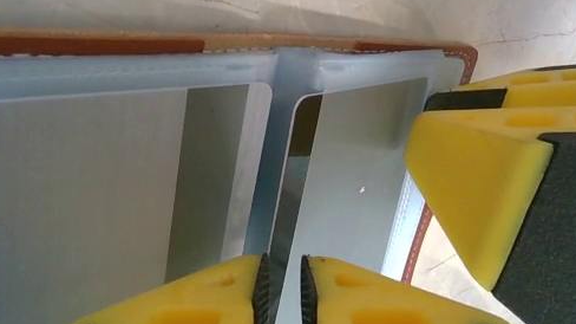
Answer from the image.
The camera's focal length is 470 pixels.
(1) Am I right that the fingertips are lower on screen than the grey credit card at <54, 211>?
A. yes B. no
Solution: A
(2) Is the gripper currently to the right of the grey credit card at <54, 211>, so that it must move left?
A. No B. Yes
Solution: B
